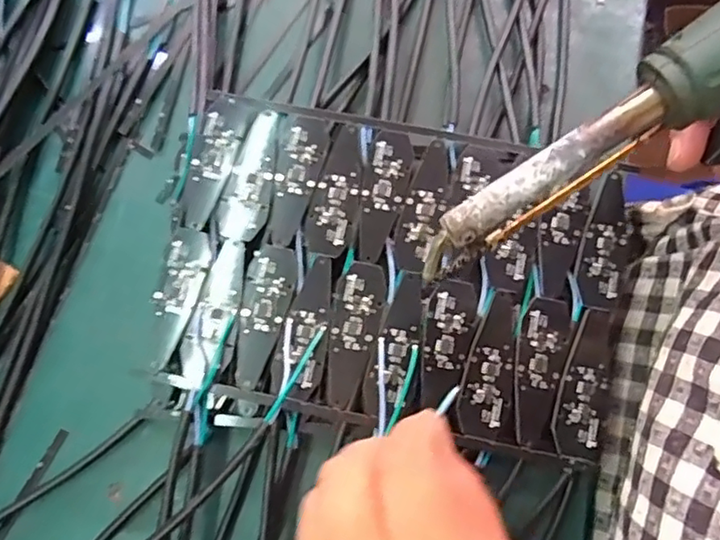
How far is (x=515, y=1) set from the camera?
0.323 metres

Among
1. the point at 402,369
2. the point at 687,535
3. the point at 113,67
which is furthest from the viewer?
the point at 113,67

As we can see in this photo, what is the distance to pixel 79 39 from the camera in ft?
1.126

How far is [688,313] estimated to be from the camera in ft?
0.740

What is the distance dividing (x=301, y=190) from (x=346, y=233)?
31mm

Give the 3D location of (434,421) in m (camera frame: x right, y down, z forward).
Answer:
(0.029, 0.059, 0.225)

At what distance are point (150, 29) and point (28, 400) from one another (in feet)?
0.690

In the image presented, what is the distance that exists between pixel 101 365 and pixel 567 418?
0.744 ft

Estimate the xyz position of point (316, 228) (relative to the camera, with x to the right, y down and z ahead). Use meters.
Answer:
(-0.021, -0.020, 0.287)

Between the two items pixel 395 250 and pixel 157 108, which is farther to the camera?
pixel 157 108

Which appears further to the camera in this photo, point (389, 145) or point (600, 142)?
point (389, 145)

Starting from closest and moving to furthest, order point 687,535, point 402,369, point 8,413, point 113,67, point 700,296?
point 687,535 < point 700,296 < point 402,369 < point 8,413 < point 113,67

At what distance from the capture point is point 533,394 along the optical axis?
26.4cm

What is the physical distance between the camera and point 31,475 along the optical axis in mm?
294

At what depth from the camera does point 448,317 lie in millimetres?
273

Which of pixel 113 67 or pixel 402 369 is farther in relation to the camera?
pixel 113 67

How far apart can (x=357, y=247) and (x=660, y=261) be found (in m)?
0.159

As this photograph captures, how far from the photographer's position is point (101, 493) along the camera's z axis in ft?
0.949

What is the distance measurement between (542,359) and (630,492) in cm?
6.7

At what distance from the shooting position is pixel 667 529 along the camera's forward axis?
19.2 cm

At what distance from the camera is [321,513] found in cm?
19.9

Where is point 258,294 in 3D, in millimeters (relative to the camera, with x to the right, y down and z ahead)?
(-48, 12, 282)

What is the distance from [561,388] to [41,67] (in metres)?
0.327
